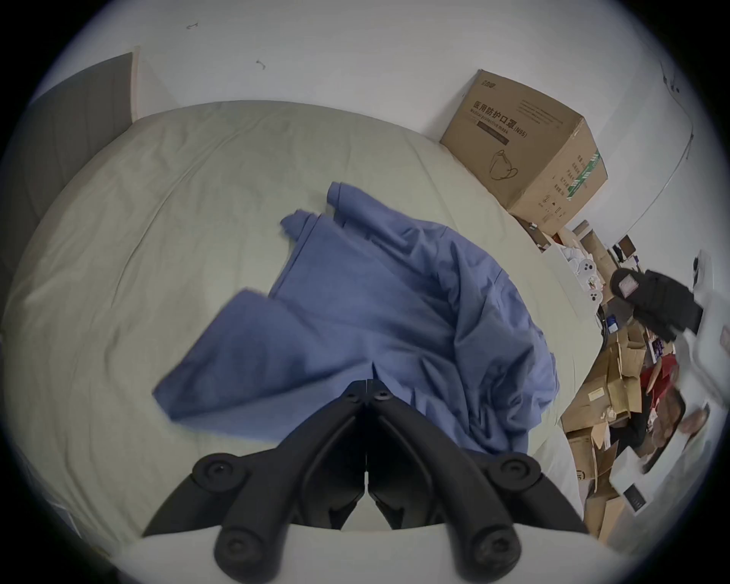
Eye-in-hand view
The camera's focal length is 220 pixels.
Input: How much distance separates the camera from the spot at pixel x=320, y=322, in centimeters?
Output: Approximately 19.1 centimeters.
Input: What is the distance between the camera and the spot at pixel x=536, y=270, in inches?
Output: It's roughly 18.4 inches from the lens.
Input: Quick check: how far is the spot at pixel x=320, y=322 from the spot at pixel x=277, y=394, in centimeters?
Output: approx 7.4 centimeters
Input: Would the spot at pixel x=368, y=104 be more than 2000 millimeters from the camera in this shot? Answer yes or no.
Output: No
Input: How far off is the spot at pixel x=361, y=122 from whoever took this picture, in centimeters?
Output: 62.9 centimeters from the camera.
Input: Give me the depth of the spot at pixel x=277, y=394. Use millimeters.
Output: The camera is 147 millimeters from the spot at pixel x=277, y=394.
